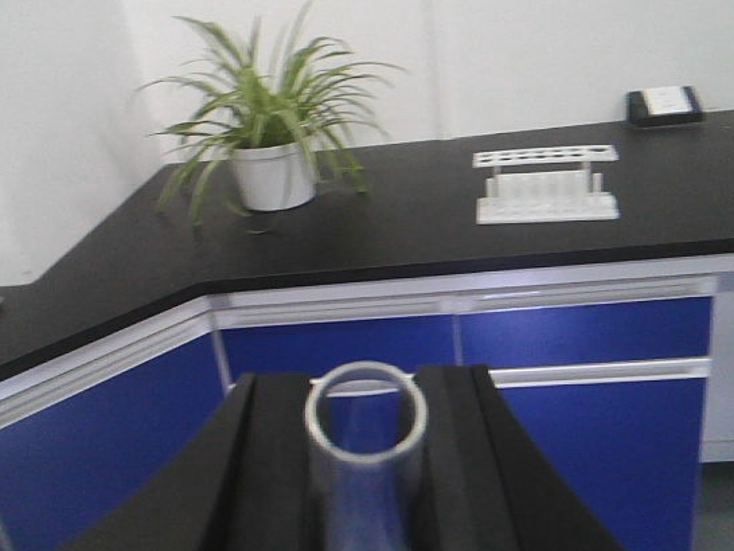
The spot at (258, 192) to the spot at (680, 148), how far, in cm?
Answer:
85.6 cm
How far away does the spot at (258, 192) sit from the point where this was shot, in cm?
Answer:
125.7 cm
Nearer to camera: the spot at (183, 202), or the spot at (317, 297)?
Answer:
The spot at (317, 297)
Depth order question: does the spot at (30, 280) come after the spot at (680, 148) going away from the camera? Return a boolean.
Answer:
False
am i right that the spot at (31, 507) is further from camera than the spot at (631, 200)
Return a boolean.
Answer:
False
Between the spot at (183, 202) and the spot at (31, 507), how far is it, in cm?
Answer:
64.8 cm
